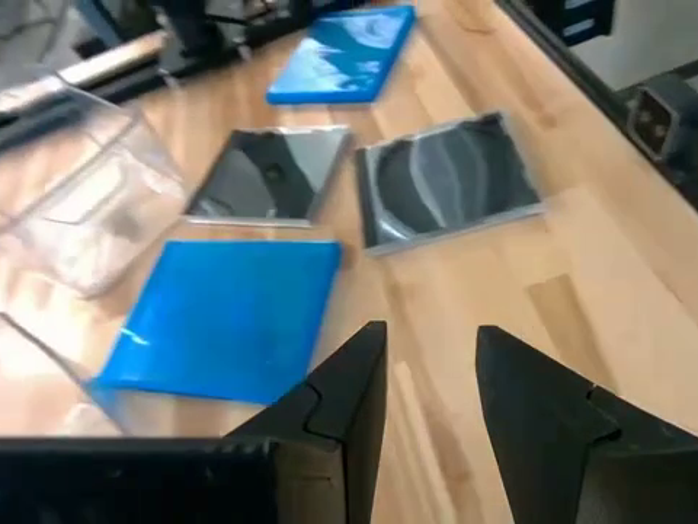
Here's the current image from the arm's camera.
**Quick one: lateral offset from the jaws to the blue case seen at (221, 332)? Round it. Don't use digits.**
Fifteen centimetres left.

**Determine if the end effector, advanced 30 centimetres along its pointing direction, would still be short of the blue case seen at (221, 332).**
No.

